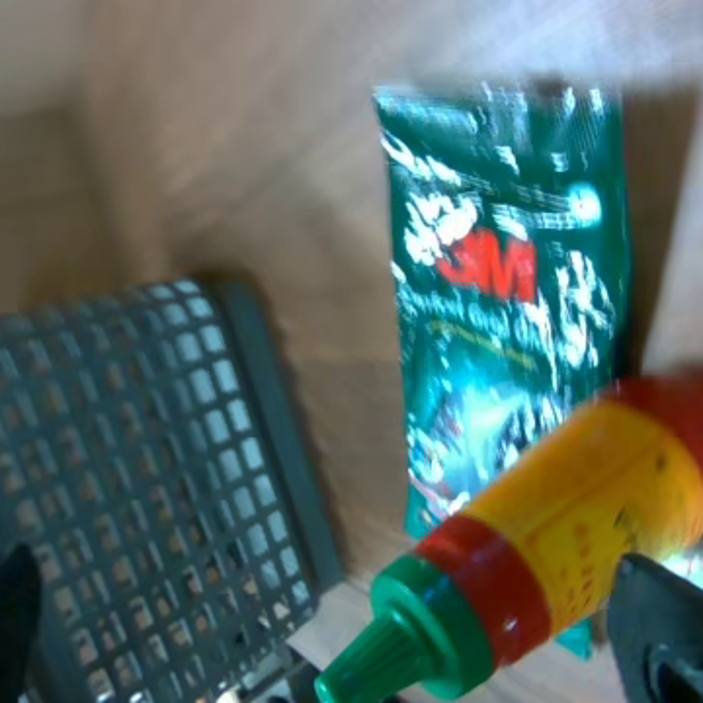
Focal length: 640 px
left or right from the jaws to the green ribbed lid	right
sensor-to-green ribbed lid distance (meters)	0.17
